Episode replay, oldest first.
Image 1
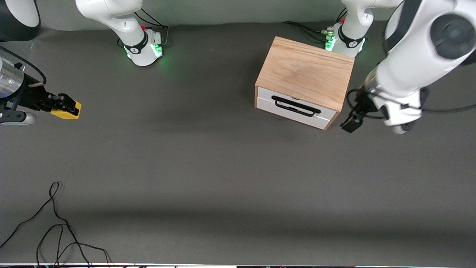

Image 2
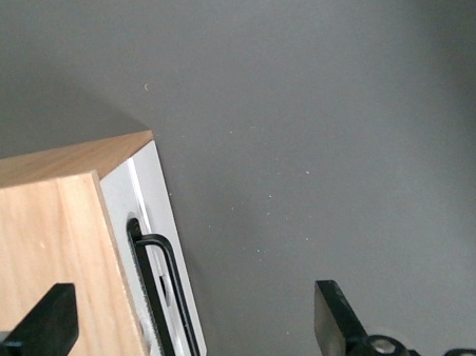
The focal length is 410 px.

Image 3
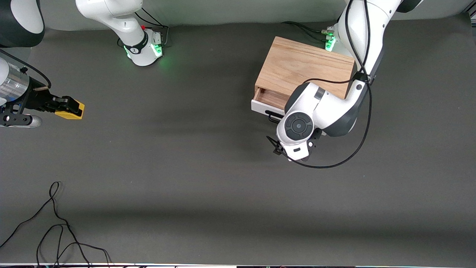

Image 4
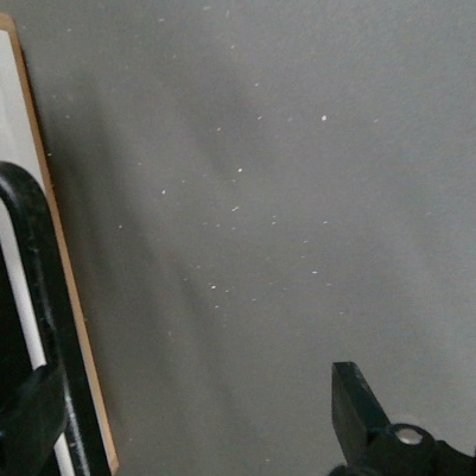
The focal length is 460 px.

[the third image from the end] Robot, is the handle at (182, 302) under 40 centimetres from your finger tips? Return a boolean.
True

